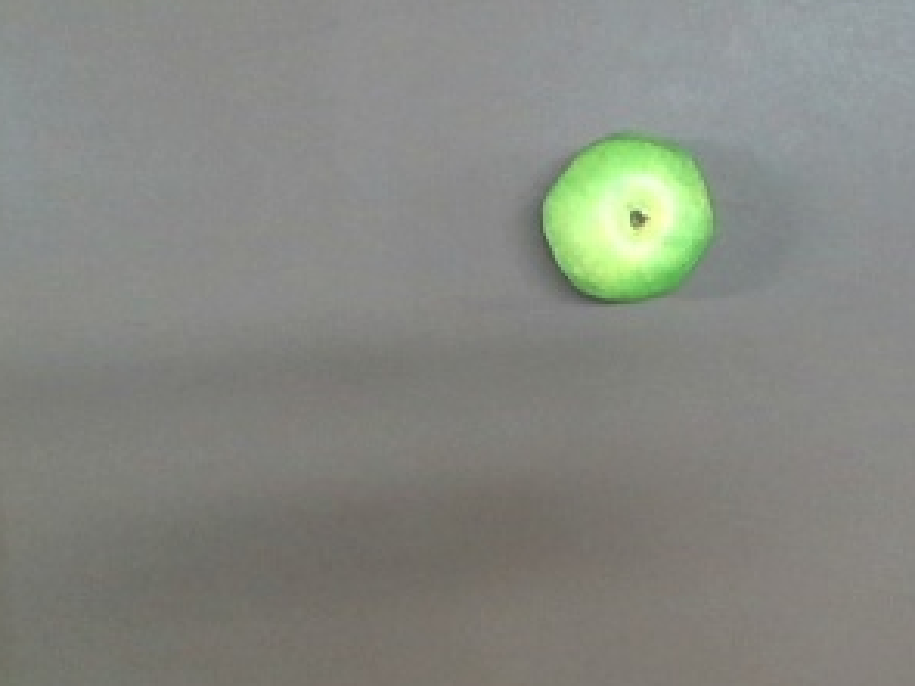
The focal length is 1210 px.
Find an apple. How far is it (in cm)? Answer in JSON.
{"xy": [624, 218], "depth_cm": 52.9}
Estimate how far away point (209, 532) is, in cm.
61.6
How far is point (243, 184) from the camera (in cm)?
59.5
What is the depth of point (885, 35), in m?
0.580
